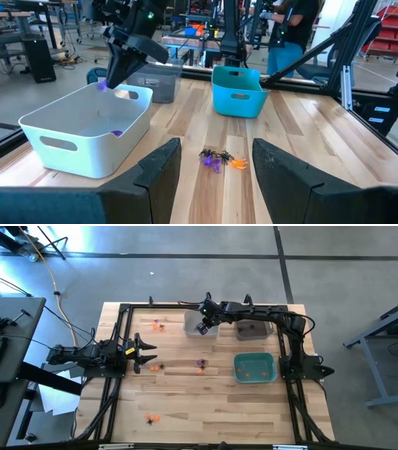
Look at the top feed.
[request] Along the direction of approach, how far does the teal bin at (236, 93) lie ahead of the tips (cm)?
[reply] 36.0 centimeters
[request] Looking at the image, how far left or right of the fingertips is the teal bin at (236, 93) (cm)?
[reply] Right 7.2 centimeters
